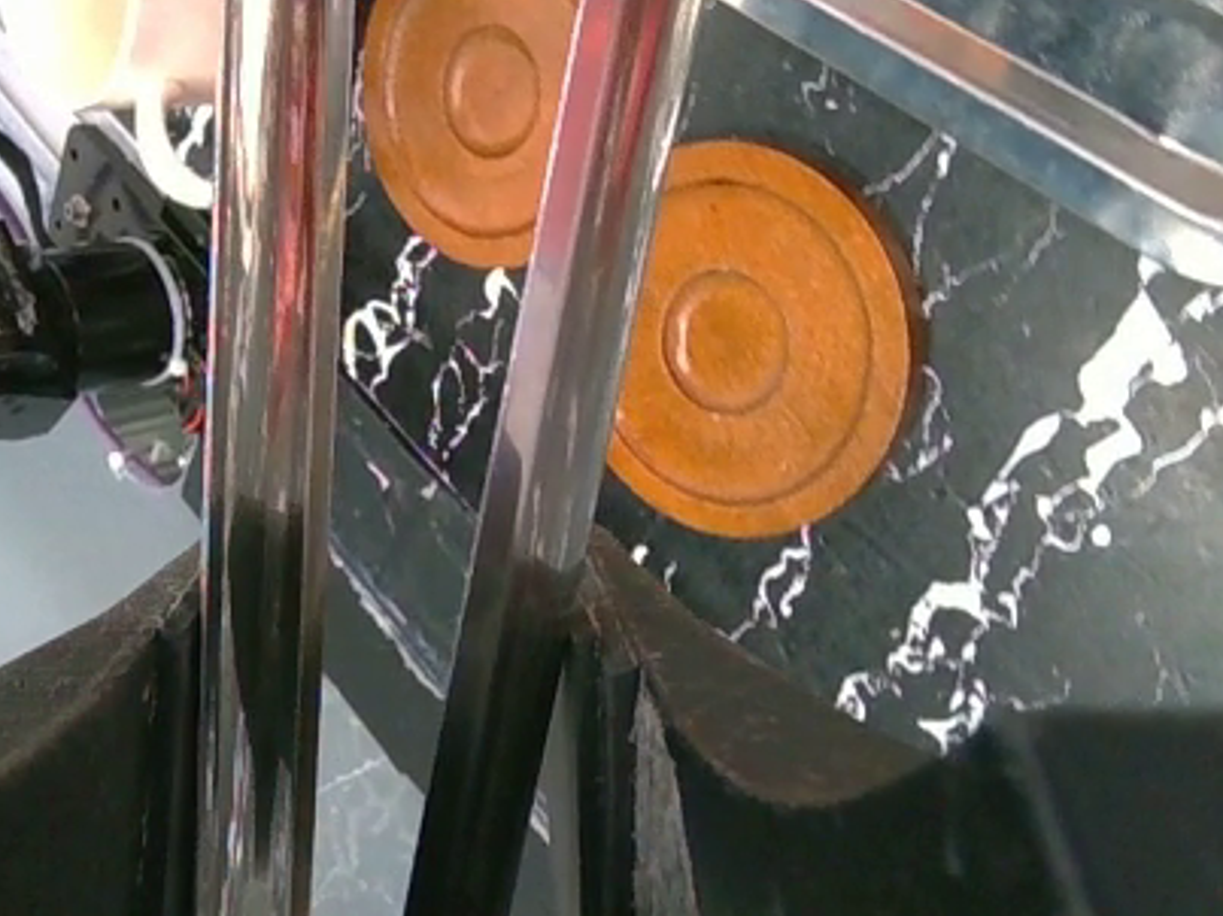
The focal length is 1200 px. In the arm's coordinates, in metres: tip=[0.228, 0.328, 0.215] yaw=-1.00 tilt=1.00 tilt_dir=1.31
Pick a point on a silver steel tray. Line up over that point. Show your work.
Silver steel tray: at (1194, 62)
Going straight down, the gripper lands at: (1003, 361)
Error right in the picture ≈ 0.034 m
Error up in the picture ≈ 0.068 m
Picture right, in the arm's axes = (cos(yaw), sin(yaw)) = (cos(-1.00), sin(-1.00)) = (0.540, -0.841)
Picture up, in the arm's axes = (-sin(yaw), cos(yaw)) = (0.841, 0.540)
Move = error right × picture right + error up × picture up = 0.034 × (0.540, -0.841) + 0.068 × (0.841, 0.540) = (0.076, 0.008) m
Goal = tip + move = (0.228, 0.328) + (0.076, 0.008) = (0.304, 0.336) m
Length of the move = √(0.076² + 0.008²) = 0.076 m
Lined up before moving (within 0.02 m)? 0.076 ≥ 0.02, so no
